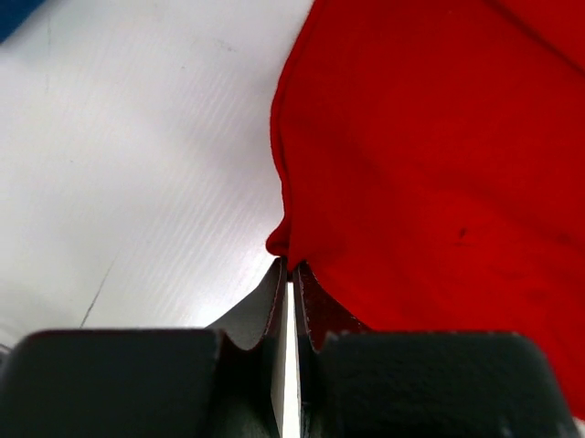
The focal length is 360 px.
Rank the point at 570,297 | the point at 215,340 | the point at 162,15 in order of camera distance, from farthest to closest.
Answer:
the point at 570,297, the point at 162,15, the point at 215,340

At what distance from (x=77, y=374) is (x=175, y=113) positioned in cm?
20.3

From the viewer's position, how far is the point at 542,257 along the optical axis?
0.719 feet

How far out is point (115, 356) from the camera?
3.2cm

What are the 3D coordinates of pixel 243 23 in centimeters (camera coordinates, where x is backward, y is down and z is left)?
(-19.6, -11.1, 2.8)

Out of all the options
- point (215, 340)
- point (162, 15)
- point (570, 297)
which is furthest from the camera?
point (570, 297)

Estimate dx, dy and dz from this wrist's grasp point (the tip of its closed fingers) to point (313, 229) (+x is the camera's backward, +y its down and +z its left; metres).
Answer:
(-0.061, -0.014, -0.013)

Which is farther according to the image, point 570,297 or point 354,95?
point 570,297

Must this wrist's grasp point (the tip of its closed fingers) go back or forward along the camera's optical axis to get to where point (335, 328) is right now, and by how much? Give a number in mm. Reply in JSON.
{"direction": "back", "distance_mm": 72}

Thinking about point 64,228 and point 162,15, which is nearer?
point 162,15

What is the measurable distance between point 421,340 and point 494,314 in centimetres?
23.5

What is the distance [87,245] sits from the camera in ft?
0.776

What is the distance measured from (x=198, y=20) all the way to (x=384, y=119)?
11.7 centimetres

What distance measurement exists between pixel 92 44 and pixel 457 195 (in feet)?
0.750

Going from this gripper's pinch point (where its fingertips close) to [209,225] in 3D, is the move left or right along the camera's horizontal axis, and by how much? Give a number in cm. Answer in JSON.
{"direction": "left", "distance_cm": 5.3}

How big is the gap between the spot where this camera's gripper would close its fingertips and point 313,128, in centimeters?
9.1

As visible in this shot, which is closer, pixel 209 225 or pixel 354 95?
pixel 354 95

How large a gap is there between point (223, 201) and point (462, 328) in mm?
177

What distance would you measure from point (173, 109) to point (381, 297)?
0.172 metres

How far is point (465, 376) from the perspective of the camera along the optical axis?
3.0cm

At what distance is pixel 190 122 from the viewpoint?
212 millimetres

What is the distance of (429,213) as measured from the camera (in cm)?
21.4

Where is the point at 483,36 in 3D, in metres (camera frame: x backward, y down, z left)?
(-0.189, -0.101, -0.101)

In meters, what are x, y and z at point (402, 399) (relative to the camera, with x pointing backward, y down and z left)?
(-0.029, 0.014, -0.009)

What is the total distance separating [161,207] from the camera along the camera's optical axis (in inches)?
8.95

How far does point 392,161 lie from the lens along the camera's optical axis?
20.7 centimetres

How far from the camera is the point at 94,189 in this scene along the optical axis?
22.6 centimetres
